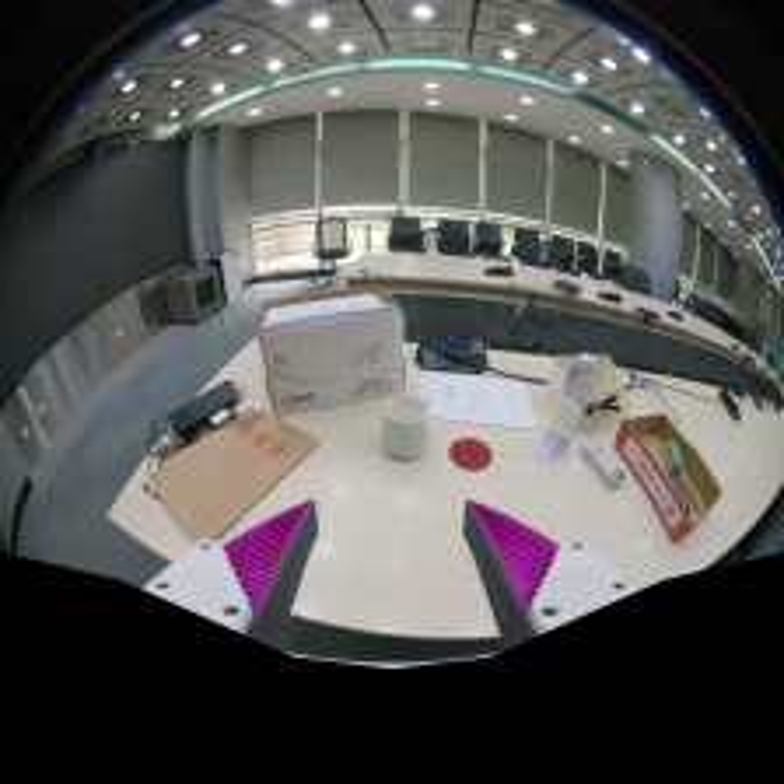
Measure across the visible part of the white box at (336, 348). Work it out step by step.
True span ≈ 29.7 cm
Edges: (265, 360), (400, 338)
Span in pixels = √((400 − 265)² + (360 − 338)²) = 137 px
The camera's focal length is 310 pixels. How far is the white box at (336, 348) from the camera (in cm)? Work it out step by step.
Distance = focal length × true span ÷ span in pixels = 310 × 29.7 ÷ 137 = 67.2 cm
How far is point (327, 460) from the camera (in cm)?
58.8
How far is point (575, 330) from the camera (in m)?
2.054
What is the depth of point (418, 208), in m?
4.416
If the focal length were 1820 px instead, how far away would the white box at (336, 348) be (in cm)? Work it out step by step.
Distance = focal length × true span ÷ span in pixels = 1820 × 29.7 ÷ 137 = 394.6 cm
